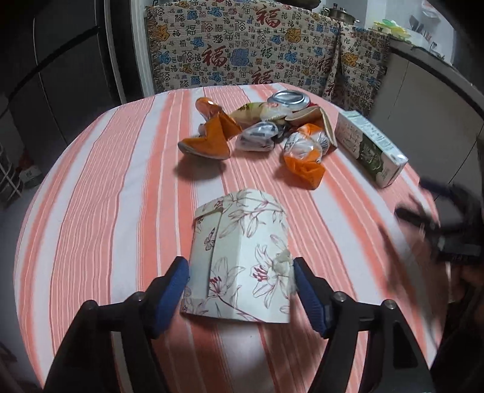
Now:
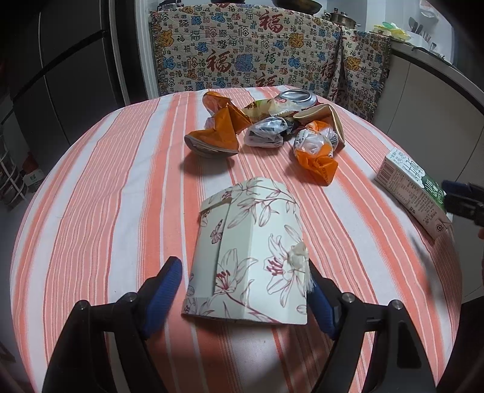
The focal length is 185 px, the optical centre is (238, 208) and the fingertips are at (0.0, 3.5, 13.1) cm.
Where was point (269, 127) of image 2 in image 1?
[260, 132]
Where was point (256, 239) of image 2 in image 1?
[244, 249]
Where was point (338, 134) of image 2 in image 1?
[329, 138]
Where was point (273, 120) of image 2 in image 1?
[264, 125]
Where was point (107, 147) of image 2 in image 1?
[104, 149]
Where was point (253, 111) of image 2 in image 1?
[246, 114]
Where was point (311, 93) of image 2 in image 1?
[305, 93]
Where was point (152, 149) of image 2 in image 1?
[147, 152]
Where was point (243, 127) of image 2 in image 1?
[234, 134]
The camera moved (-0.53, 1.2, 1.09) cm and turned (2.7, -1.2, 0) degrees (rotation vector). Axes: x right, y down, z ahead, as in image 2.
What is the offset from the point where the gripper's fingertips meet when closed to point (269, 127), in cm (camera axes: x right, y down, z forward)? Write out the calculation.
Match in image 1: (260, 132)
Lens distortion: too large to triangulate
Depth ≈ 18.0 cm
Right of the camera ≈ 3.3 cm
Down from the camera ≈ -8.5 cm
Offset = (right, down, depth) - fingertips = (3.3, -8.5, 18.0) - (0.0, 3.5, 13.1) = (3.3, -12.0, 4.9) cm
Would closing now pinch that exact spot? no
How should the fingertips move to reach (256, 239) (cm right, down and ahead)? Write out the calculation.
Match in image 1: (244, 249)
Lens distortion: small
Without the rotation = (244, 249) rotated by (-2.7, 1.2, 0) degrees = (248, 258)
Shift in y = 258 - 239 = 19 px
Pixels from centre = 258 - 208 = 50 px
Depth = (focal length * move down - pixels from centre * move ahead) / shift = (185 * 1.2 - 50 * 1.09) / 19 = (222 - 54.5) / 19 = 167.5 / 19 = 8.8 cm
Right of the camera = (x - centre x) * depth / focal length = (256 - 238) * 8.8 / 185 = 0.9 cm
Down from the camera = (y - centre y) * depth / focal length = (239 - 208) * 8.8 / 185 = 1.5 cm
Offset = (right, down, depth) - fingertips = (0.9, 1.5, 8.8) - (0.0, 3.5, 13.1) = (0.9, -2.0, -4.3) cm
Would closing now pinch that exact spot? no
